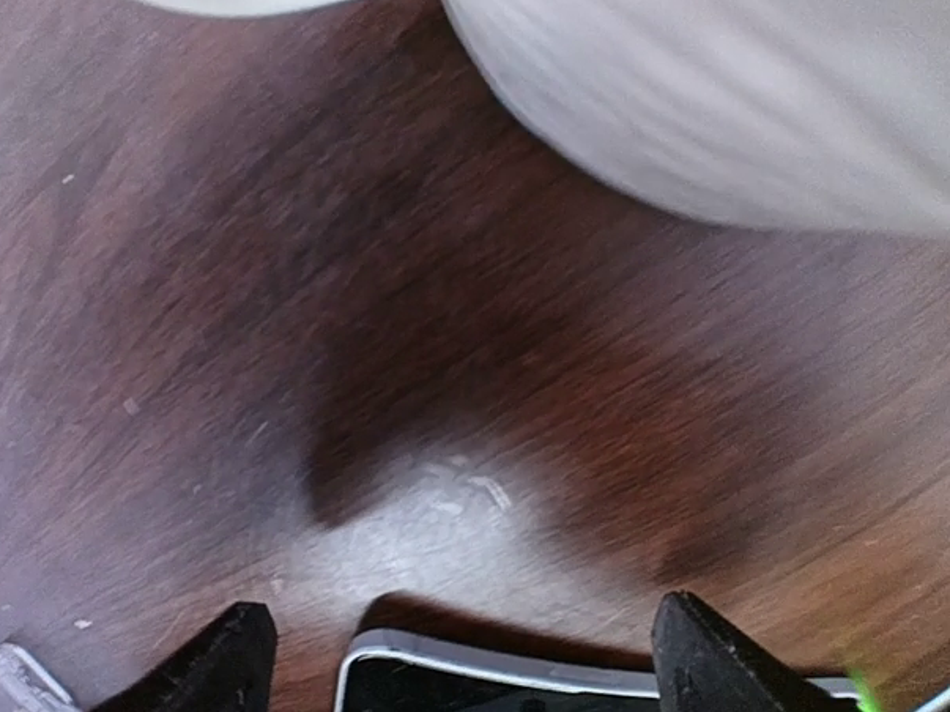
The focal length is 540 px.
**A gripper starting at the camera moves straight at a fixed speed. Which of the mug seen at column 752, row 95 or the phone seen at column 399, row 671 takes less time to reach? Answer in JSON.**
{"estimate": "the mug"}

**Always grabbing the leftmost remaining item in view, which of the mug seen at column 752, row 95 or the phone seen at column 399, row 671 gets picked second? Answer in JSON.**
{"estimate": "the mug"}

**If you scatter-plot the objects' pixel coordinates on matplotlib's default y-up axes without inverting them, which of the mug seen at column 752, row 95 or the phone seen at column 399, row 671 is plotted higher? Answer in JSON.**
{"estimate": "the phone"}

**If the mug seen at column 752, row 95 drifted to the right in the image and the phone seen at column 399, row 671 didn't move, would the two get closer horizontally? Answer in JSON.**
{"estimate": "no"}

